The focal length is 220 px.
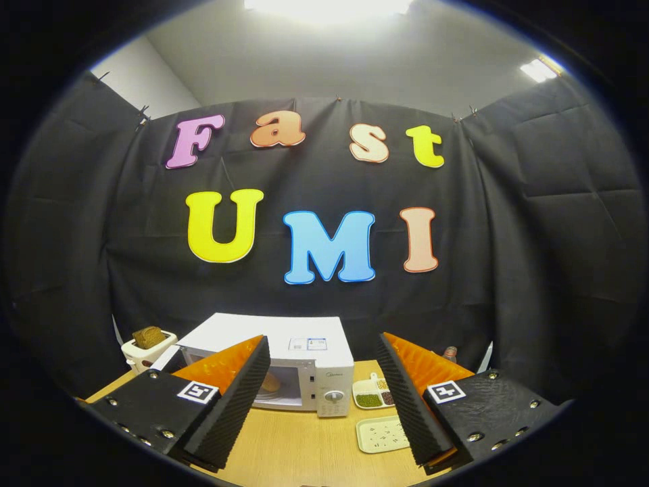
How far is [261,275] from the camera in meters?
0.763

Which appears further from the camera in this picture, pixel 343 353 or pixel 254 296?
pixel 254 296

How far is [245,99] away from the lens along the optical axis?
785 millimetres

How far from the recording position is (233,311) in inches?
29.04

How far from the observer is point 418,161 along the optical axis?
0.866 m

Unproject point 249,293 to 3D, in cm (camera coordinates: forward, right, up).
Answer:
(75.2, -28.1, -20.9)

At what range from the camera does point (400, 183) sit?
0.849 meters

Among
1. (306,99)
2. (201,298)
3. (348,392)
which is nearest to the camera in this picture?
(348,392)

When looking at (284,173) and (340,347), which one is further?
(284,173)

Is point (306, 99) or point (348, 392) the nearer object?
point (348, 392)

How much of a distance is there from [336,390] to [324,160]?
2.851 ft

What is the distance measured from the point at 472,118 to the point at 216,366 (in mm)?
1405

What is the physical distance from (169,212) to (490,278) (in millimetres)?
1374

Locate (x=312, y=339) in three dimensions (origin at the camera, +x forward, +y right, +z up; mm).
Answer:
(477, -29, -263)

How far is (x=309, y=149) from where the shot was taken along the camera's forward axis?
815 mm

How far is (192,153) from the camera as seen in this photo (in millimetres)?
732

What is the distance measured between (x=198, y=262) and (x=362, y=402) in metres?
0.777

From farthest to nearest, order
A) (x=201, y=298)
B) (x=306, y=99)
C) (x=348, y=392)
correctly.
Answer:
(x=306, y=99)
(x=201, y=298)
(x=348, y=392)

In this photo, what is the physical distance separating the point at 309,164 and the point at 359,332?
79.0 cm

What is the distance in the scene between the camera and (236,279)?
74.8cm

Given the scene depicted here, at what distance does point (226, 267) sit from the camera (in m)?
0.743

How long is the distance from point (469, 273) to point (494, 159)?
1.994 feet

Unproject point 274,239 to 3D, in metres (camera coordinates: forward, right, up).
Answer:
(0.777, -0.182, 0.016)
